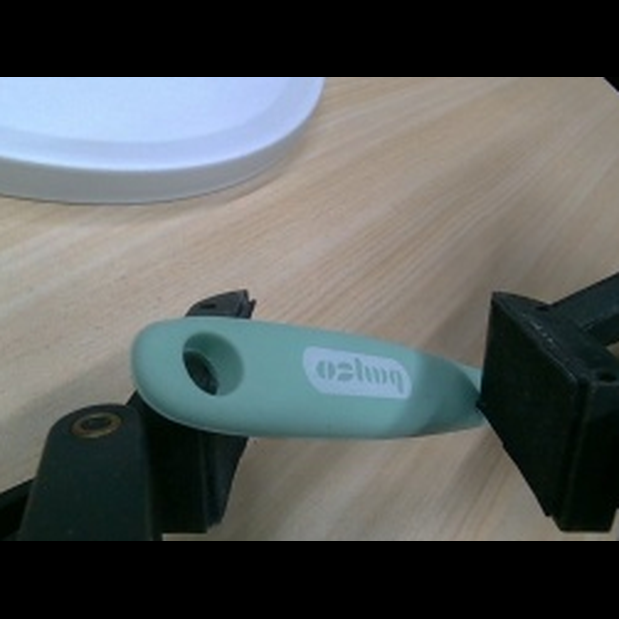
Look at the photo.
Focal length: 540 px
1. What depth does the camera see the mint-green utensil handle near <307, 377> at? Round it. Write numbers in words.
Three inches
